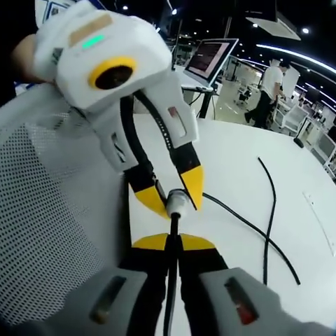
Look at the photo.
Could you figure out which of point (246, 127) and point (243, 103) is farther away?
point (243, 103)

does point (225, 229) sit closer to the lens than point (95, 102) does
(yes/no)
no

So is point (117, 233) further from the camera than 51 centimeters, would you say? (yes/no)
no

What depth would a depth sensor at the camera report for point (229, 159)? In centimeters, please.
approximately 42.4 centimeters

What's the camera's distance to point (284, 251)? In centimeters, please.
approximately 21.1 centimeters

Measure how far point (225, 229) and point (246, 127) are from each other. In centimeters, please.
approximately 60.5 centimeters

Point (243, 103) and point (95, 102): distance? In centimeters, please.
approximately 474.2 centimeters

